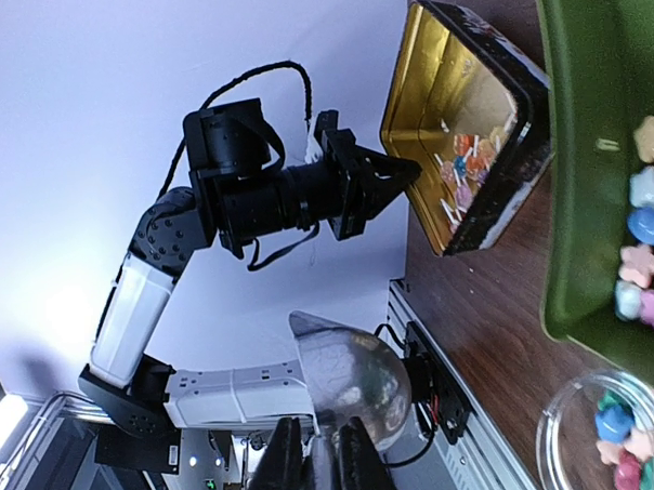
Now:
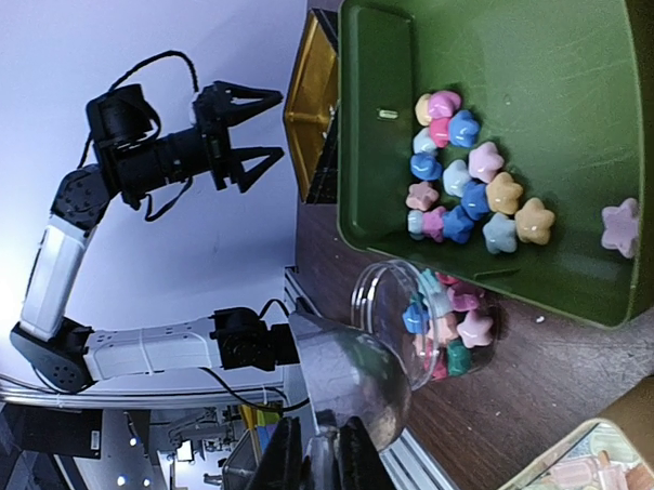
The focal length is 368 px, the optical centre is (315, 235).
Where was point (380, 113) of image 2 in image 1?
[599, 143]
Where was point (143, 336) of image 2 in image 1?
[234, 382]
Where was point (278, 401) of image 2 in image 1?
hidden
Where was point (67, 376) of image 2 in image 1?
[145, 425]
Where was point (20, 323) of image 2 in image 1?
[89, 367]
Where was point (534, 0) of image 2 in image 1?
out of view
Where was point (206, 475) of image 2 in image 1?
hidden
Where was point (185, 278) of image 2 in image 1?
[277, 296]
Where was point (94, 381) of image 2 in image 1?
[177, 427]
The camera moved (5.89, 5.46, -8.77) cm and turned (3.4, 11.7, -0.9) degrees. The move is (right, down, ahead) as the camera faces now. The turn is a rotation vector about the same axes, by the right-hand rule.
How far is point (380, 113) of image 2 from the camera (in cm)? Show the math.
Match in image 1: (599, 143)
Lens distortion: too large to triangulate
Depth: about 25.2 cm
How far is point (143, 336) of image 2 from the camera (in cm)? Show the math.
Match in image 1: (234, 382)
Lens distortion: too large to triangulate
Depth: about 45.6 cm
